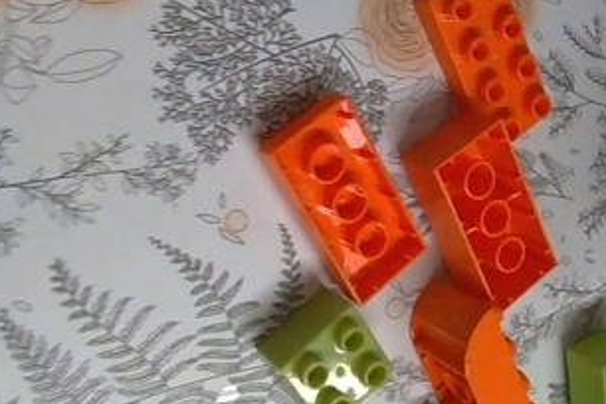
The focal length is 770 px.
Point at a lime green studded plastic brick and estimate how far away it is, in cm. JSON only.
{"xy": [323, 349], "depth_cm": 24.2}
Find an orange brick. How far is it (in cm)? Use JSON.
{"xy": [323, 155], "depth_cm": 24.5}
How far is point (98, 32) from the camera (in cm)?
21.7
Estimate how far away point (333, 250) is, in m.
0.250
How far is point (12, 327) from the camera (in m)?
0.218
